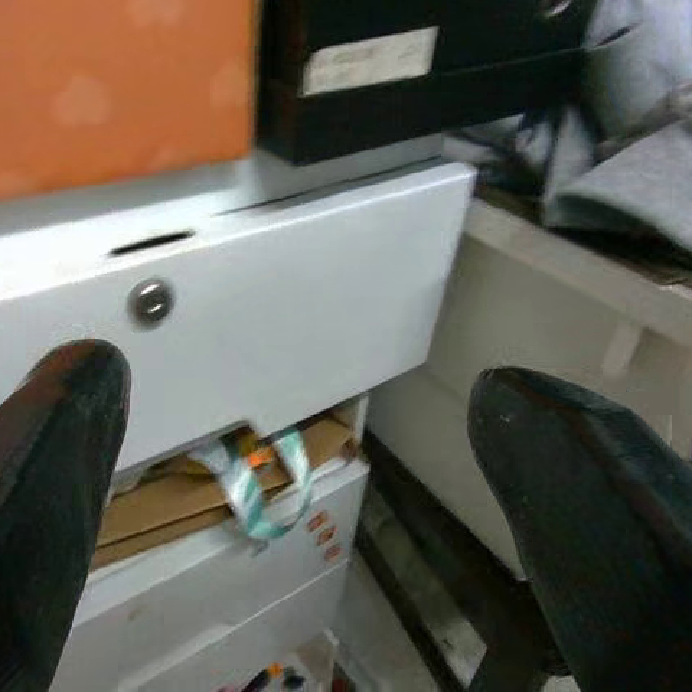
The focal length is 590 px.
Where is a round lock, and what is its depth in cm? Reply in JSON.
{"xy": [152, 296], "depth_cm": 26.4}
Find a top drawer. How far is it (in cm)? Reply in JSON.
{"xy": [306, 296], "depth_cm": 32.0}
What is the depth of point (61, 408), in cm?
7.3
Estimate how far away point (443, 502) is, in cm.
50.0
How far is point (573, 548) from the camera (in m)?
0.072
